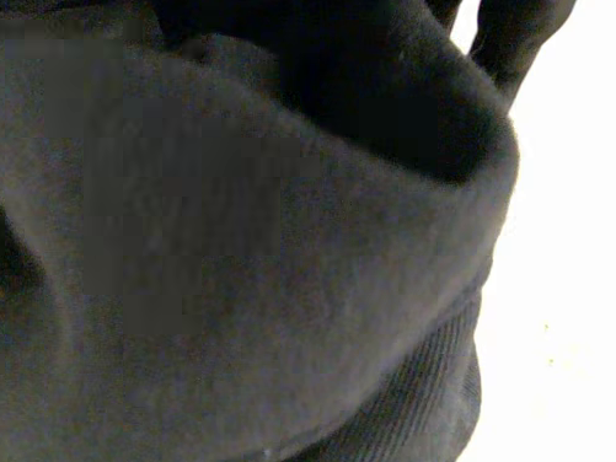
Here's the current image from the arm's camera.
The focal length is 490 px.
the spot at pixel <497, 278> range from camera - 54.4 cm
the spot at pixel <519, 332> range from camera - 55.1 cm
the spot at pixel <508, 420> range from camera - 55.9 cm
the spot at pixel <536, 80> range from camera - 52.8 cm
the spot at pixel <604, 100> range from camera - 53.2 cm
the spot at pixel <594, 289> range from camera - 55.0 cm
